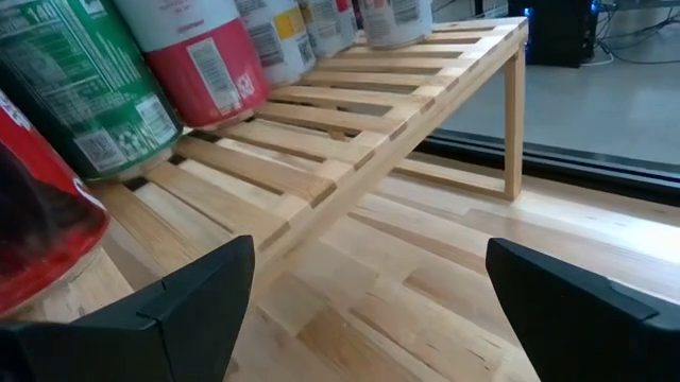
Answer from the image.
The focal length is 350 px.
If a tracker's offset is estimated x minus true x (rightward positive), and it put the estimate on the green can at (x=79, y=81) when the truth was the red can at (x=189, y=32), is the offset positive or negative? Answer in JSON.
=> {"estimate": "negative"}
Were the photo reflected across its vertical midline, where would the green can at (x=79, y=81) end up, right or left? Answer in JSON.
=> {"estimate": "right"}
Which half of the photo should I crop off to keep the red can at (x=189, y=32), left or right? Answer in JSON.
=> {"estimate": "right"}
